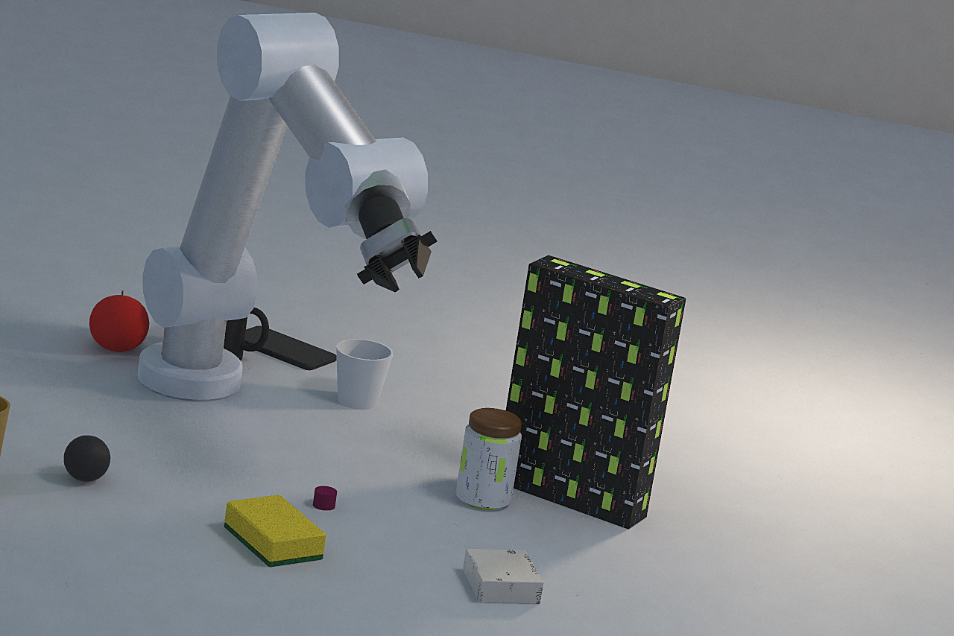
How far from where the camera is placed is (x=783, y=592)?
3172 mm

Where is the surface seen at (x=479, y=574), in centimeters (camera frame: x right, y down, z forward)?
(0.3, 29.8, 303.0)

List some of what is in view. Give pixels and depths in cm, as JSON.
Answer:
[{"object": "box", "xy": [592, 388], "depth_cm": 326.0}, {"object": "phone", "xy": [290, 349], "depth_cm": 368.1}]

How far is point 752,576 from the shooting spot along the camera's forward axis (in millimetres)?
3204

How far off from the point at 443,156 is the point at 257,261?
30.39 inches

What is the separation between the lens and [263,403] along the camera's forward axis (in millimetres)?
3502

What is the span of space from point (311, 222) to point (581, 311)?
1105 millimetres

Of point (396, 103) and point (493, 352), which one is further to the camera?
point (396, 103)

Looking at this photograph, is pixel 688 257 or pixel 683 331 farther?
pixel 688 257

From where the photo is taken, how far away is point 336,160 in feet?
10.57

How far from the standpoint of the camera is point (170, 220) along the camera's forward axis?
4.17 meters

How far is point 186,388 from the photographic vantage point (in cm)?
346.3

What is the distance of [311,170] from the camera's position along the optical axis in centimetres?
326.9

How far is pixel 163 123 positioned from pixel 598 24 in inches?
46.94

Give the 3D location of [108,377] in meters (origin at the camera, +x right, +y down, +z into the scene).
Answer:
(-0.496, 0.080, 3.510)

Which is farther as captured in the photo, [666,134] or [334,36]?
[666,134]

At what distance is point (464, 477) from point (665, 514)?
27.2 centimetres

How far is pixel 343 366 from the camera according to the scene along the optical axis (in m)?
3.51
